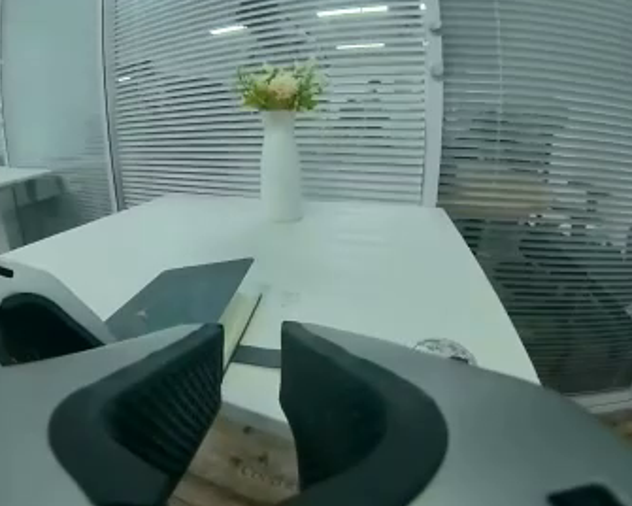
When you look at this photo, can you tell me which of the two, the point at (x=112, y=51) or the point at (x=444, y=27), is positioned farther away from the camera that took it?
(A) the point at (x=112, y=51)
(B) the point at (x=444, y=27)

(A) the point at (x=112, y=51)

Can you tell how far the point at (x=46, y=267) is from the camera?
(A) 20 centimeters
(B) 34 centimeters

(B) 34 centimeters

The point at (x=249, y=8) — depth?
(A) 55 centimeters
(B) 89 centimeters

(A) 55 centimeters

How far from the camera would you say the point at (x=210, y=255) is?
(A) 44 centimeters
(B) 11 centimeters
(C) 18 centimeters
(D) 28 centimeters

(A) 44 centimeters

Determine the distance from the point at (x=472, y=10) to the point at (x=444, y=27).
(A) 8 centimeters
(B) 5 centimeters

(A) 8 centimeters

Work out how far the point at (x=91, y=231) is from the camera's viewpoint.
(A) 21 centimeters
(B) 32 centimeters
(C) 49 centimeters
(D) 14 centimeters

(C) 49 centimeters

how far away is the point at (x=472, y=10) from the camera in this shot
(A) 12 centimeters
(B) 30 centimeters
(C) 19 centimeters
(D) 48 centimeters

(D) 48 centimeters

